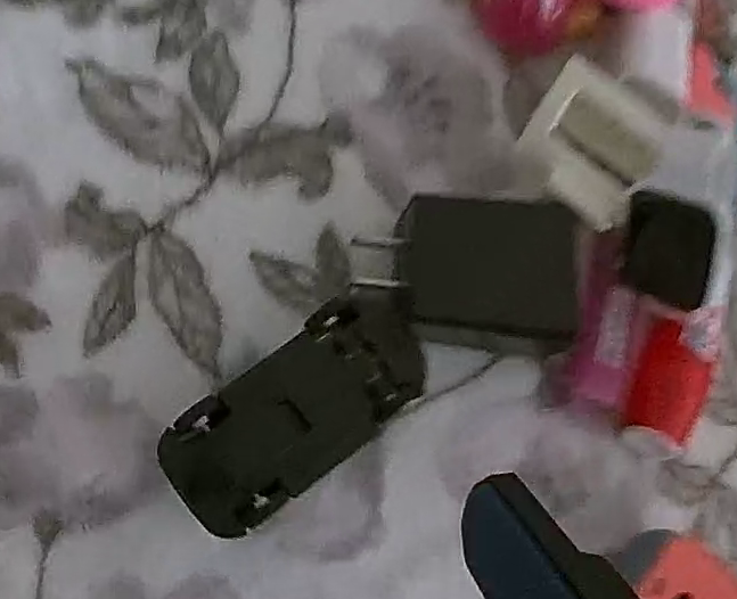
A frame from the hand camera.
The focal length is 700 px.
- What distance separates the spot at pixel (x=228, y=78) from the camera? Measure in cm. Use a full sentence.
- The distance between the lens and the spot at pixel (x=228, y=78) is 22.0 cm.
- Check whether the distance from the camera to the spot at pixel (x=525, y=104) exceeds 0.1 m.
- yes
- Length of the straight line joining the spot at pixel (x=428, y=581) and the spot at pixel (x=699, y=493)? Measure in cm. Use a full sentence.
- The actual distance between the spot at pixel (x=428, y=581) and the spot at pixel (x=699, y=493) is close to 10.8 cm.
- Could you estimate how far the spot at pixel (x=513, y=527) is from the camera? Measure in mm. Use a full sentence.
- In this image, the depth of the spot at pixel (x=513, y=527) is roughly 102 mm.
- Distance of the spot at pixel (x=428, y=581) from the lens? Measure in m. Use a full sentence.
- The spot at pixel (x=428, y=581) appears at a camera distance of 0.197 m.
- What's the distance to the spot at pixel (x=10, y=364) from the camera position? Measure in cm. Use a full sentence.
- The distance from the camera to the spot at pixel (x=10, y=364) is 18.2 cm.
